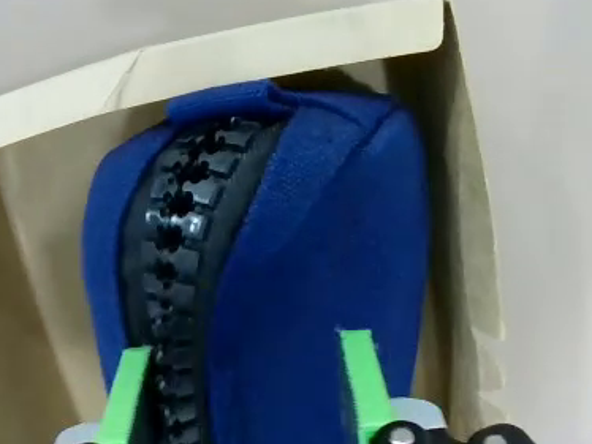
**Question:** Which of the spot at pixel <111, 40> or the box located at <160, 79> is the shorter distance from the camera?
**Answer:** The box located at <160, 79>

**Question:** Which of the spot at pixel <91, 125> or the spot at pixel <323, 244> is the shorter distance from the camera?
**Answer:** The spot at pixel <323, 244>

**Question:** Which of the spot at pixel <132, 310> or the spot at pixel <244, 13> is the shorter distance from the camera?
**Answer:** The spot at pixel <132, 310>

**Question:** Which of the blue pouch located at <320, 237> or the spot at pixel <535, 27> is the shorter distance from the camera?
**Answer:** The blue pouch located at <320, 237>

**Question:** I'd like to know the distance between the spot at pixel <91, 125> and the blue pouch located at <320, 237>. No need to be exact.
**Answer:** 135 millimeters

